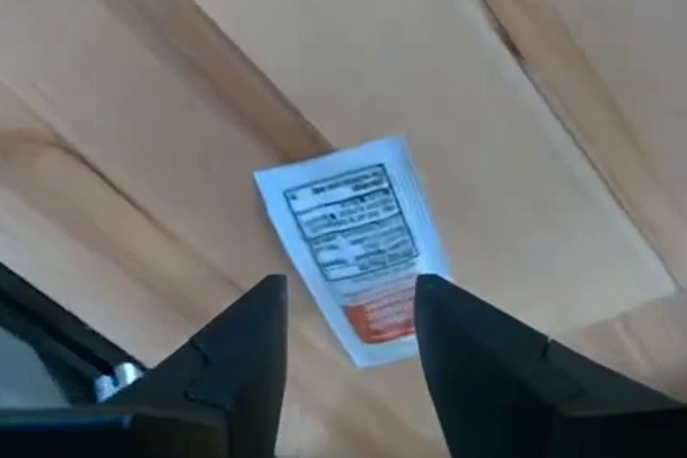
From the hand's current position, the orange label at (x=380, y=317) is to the right.
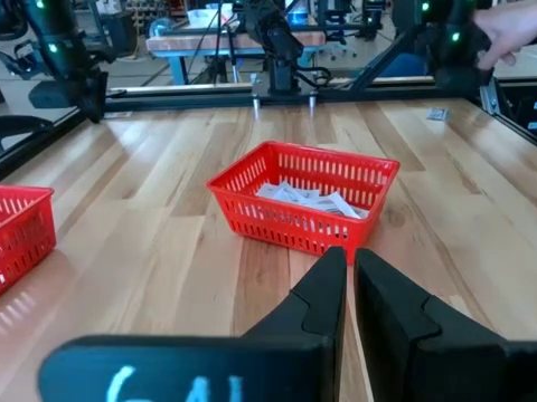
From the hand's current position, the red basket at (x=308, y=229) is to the left.
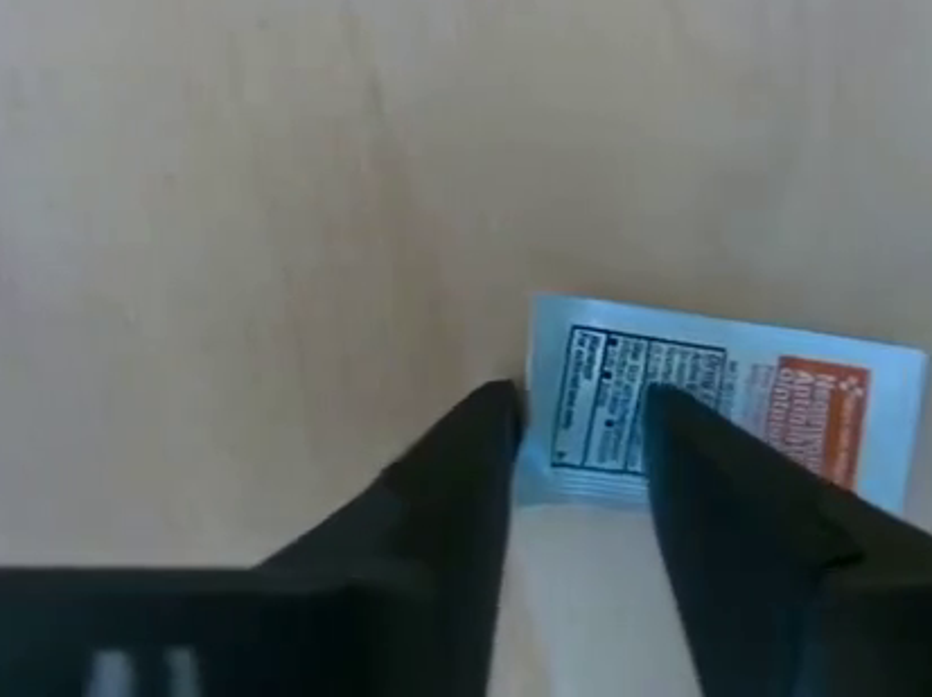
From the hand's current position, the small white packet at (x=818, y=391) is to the right.
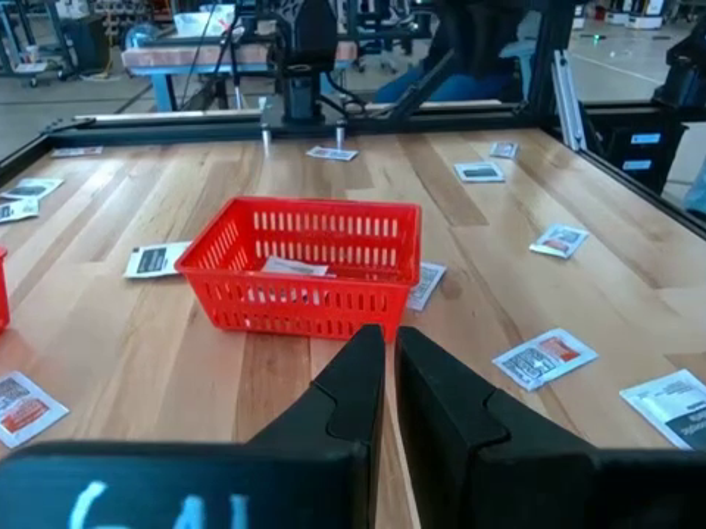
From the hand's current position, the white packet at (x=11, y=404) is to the left.
